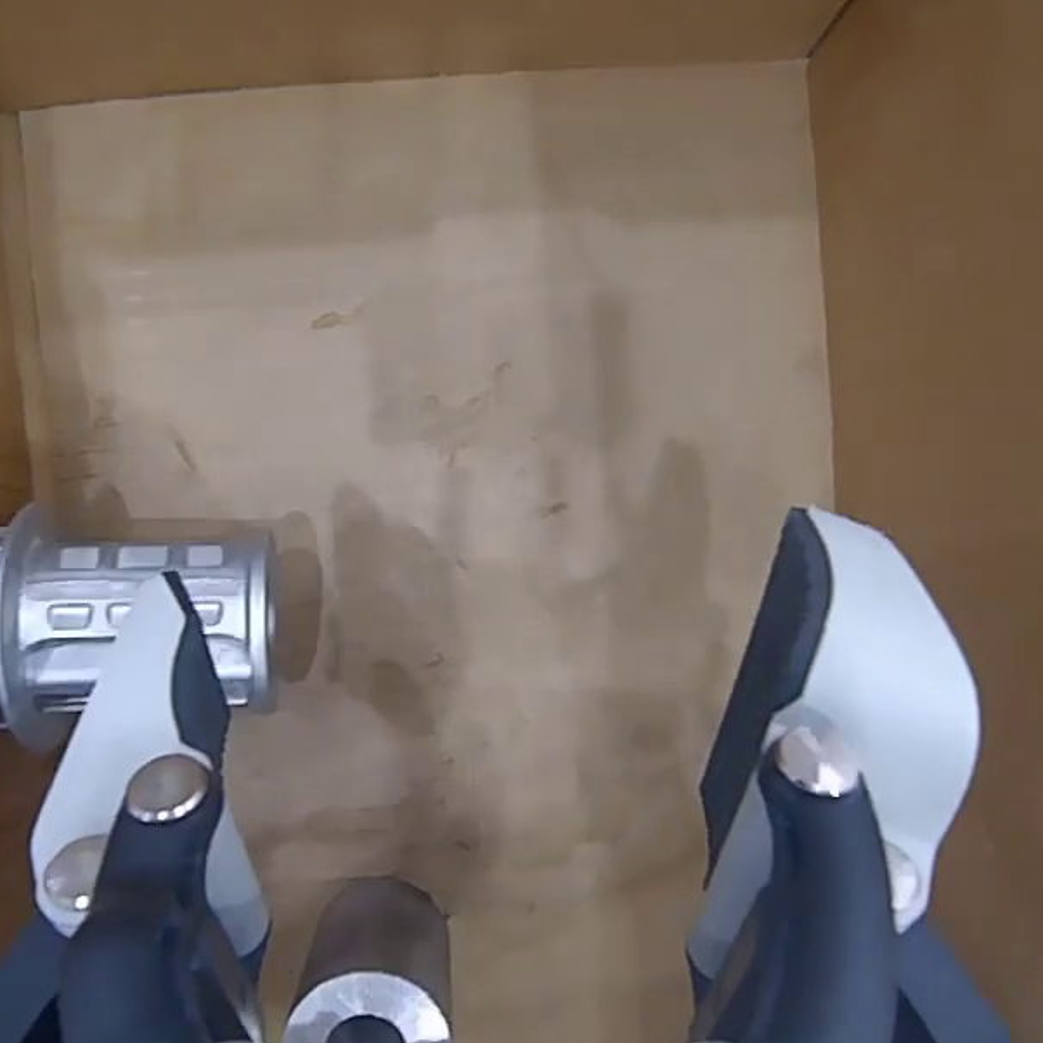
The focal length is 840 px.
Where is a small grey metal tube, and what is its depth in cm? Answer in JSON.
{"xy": [373, 1005], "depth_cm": 18.2}
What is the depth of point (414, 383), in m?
0.225
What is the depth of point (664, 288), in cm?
22.9
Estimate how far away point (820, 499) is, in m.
0.236
